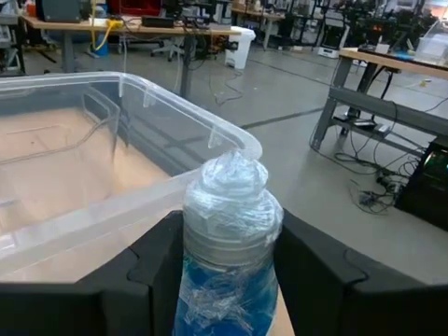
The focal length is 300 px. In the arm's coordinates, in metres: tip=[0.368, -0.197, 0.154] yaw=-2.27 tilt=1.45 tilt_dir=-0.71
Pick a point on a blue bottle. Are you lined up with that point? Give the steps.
Blue bottle: at (231, 281)
Going straight down, the gripper lands at: (223, 220)
Offset right in the picture ≈ 0.001 m
Offset up in the picture ≈ -0.021 m
Picture right, in the arm's axes = (cos(yaw), sin(yaw)) = (cos(-2.27), sin(-2.27)) = (-0.644, -0.765)
Picture up, in the arm's axes = (-sin(yaw), cos(yaw)) = (0.765, -0.644)
Move = offset right × picture right + offset up × picture up = 0.001 × (-0.644, -0.765) + (-0.021) × (0.765, -0.644) = (-0.017, 0.013) m
Target = tip + move = (0.368, -0.197) + (-0.017, 0.013) = (0.351, -0.184) m
Length of the move = √((-0.017)² + 0.013²) = 0.021 m
Lined up (within 0.02 m)? 0.021 ≥ 0.02, so no
